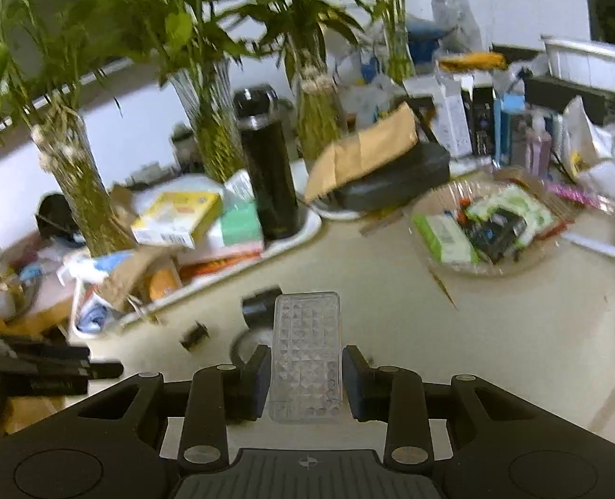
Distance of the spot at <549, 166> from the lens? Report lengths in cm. The depth is 56.9 cm.
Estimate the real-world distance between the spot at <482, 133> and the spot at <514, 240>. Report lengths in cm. It comes to 35.4 cm.
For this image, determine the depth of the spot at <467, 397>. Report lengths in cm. Roughly 7.1 cm.
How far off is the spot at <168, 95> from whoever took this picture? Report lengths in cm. Depth: 97.8 cm.
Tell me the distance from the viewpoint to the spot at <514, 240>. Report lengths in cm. Around 40.0 cm.
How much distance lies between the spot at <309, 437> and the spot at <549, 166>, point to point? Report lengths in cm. Estimated: 65.1 cm.
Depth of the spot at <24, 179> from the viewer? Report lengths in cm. The spot at <24, 179> sits about 84.9 cm away.
